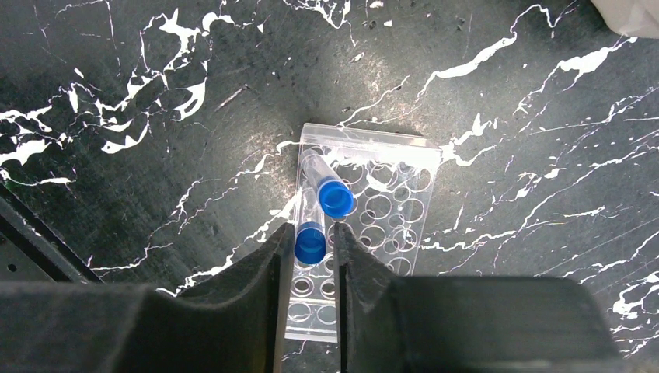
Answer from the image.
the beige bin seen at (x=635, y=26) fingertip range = 0.191 m.
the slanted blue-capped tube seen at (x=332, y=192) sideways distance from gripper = Right by 0.009 m.
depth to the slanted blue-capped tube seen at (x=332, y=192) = 0.132 m.
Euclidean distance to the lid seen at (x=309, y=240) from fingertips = 0.012 m.
